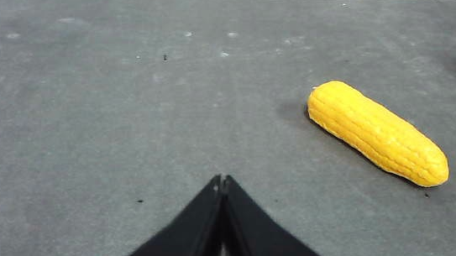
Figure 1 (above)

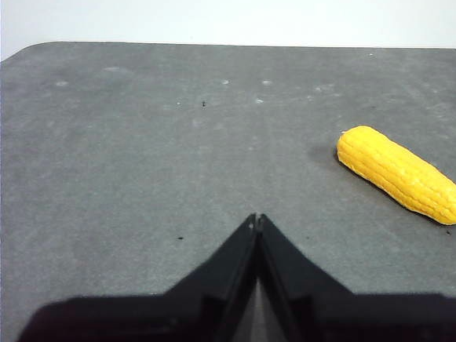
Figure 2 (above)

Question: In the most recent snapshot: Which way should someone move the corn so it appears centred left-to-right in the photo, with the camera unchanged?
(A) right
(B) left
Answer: B

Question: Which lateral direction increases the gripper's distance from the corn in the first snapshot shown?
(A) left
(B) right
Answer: A

